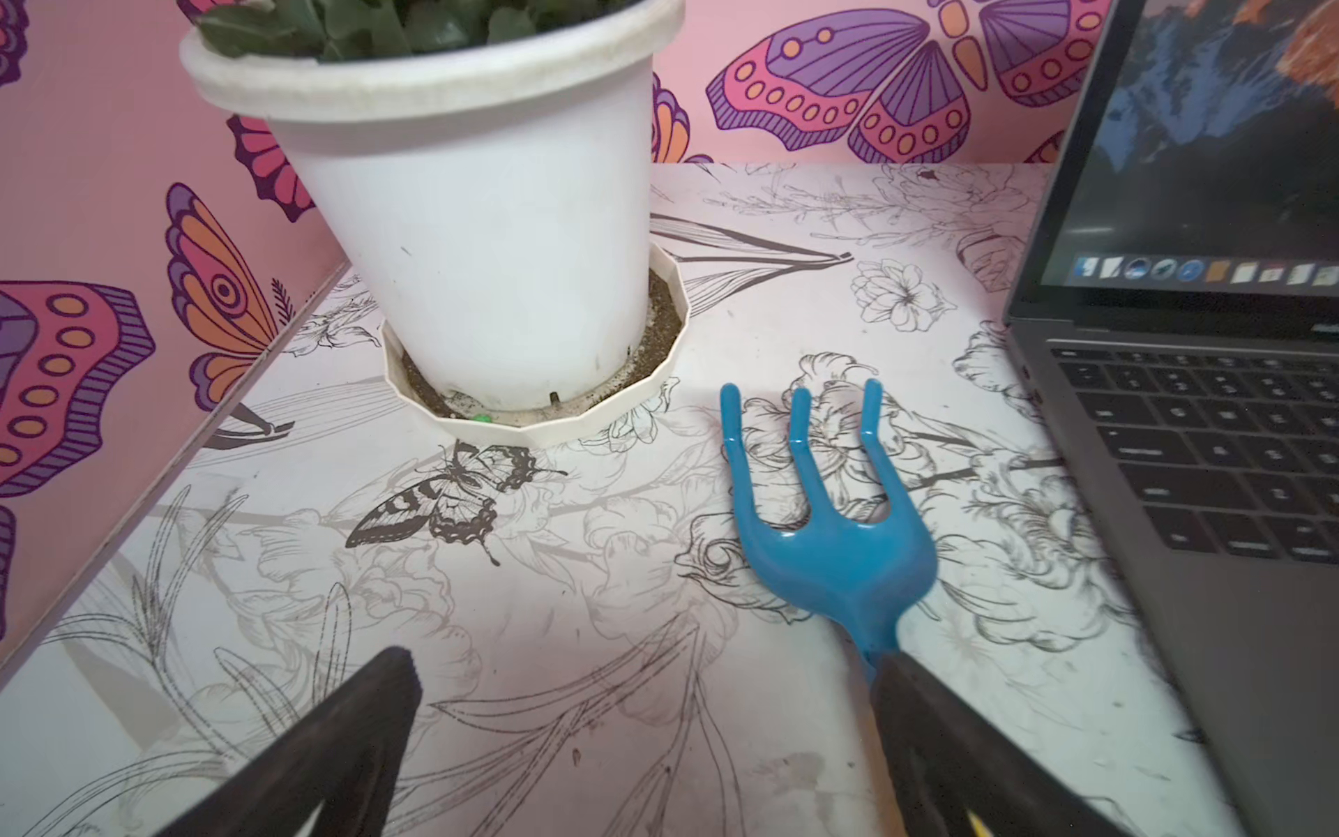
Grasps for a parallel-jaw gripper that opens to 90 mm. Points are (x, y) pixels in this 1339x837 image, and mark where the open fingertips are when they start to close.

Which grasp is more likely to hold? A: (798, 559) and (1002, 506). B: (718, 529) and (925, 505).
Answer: B

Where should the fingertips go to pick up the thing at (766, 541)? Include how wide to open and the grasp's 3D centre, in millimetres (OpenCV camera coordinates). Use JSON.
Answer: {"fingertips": [[713, 527], [933, 509]], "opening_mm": 90, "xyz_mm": [72, 41, 190]}

